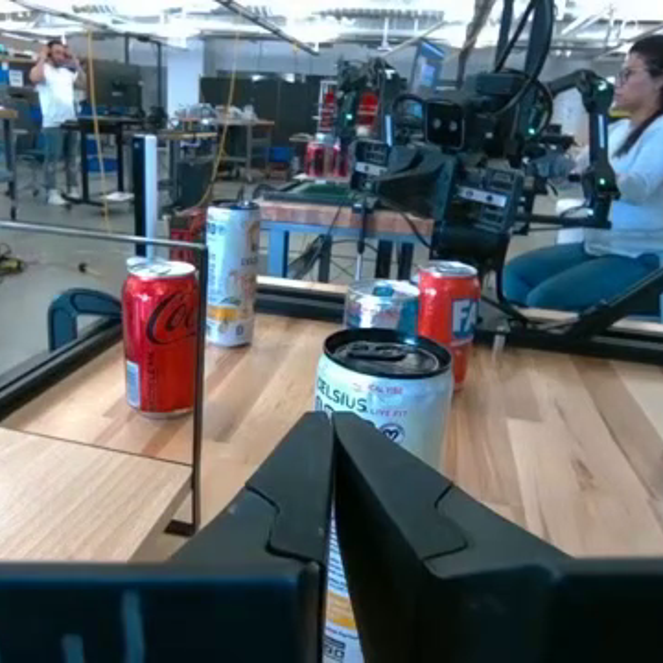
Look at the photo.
Would a gripper starting at the right edge of the image have less or more risk of hitting the red Coca-Cola can @ x=161, y=306 than one at the left edge?
a) more b) less
Answer:
b
Which side of the white can @ x=382, y=376, right or left as the camera sees it, would you poke so that it slides farther from the red Coca-Cola can @ x=161, y=306?
a) left b) right
Answer:
a
To make the white can @ x=382, y=376 as far from the camera as the red Coca-Cola can @ x=161, y=306, which way would the white can @ x=382, y=376 need to move, away from the camera or toward the camera?
a) away from the camera b) toward the camera
Answer:
a
